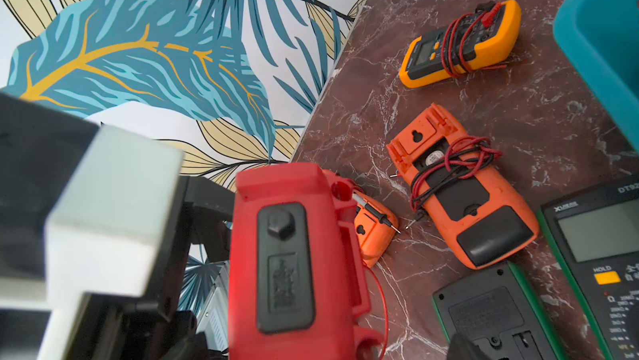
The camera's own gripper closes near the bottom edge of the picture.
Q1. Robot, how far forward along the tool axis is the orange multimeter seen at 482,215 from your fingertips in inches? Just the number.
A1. 6.4

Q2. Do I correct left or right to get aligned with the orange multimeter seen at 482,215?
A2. right

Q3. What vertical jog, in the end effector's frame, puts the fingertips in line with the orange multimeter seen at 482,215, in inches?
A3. 1.8 down

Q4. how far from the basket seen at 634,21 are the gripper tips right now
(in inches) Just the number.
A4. 12.1

